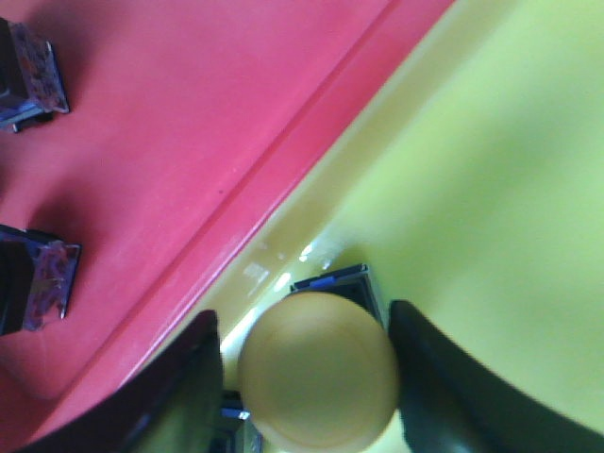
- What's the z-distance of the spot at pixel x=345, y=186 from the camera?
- 183 millimeters
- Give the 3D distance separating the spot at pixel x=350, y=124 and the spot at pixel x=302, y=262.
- 61 millimeters
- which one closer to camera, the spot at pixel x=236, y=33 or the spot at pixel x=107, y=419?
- The spot at pixel x=107, y=419
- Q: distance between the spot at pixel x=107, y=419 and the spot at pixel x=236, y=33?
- 162 millimeters
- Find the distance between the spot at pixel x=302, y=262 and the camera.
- 188 millimeters
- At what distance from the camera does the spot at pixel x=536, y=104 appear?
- 175 millimeters
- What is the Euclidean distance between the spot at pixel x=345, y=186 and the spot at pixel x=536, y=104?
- 77 millimeters
